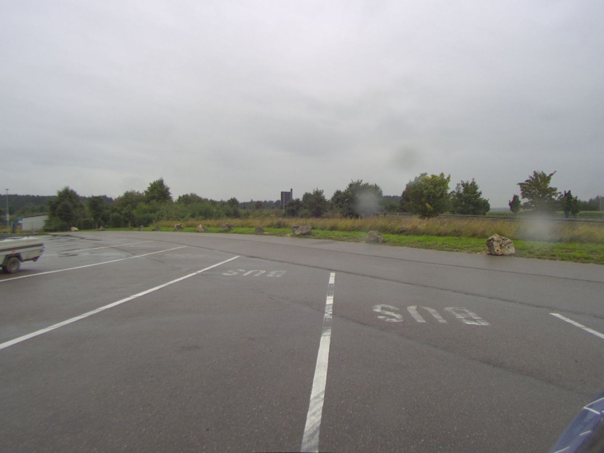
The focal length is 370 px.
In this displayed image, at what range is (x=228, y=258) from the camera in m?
12.8

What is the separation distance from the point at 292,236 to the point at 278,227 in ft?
22.3

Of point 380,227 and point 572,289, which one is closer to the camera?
point 572,289

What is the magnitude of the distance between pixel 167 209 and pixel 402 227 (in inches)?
2097

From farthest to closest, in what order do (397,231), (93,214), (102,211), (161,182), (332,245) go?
(161,182) → (102,211) → (93,214) → (397,231) → (332,245)

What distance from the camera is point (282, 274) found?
9.43 meters

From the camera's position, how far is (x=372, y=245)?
1630 cm

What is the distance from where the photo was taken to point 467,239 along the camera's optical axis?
1586cm

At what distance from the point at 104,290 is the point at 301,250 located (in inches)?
342

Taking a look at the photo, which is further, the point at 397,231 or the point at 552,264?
the point at 397,231

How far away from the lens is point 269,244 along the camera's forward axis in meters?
17.4

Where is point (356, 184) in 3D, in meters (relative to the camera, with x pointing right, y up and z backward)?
(9.41, 7.08, -65.20)

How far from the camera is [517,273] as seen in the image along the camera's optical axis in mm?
9274

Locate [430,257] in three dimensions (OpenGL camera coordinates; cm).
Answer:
(426, -98, -1248)

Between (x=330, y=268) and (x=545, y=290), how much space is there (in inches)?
198

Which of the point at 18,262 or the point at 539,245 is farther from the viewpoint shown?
the point at 539,245

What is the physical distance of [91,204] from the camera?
198 feet

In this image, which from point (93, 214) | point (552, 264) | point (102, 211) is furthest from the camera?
point (102, 211)

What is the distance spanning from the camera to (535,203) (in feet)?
176

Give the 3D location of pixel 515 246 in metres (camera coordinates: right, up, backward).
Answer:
(7.79, -0.69, -13.84)

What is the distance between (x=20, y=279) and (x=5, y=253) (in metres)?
1.10

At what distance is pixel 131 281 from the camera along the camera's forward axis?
8037mm

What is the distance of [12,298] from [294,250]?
994 centimetres
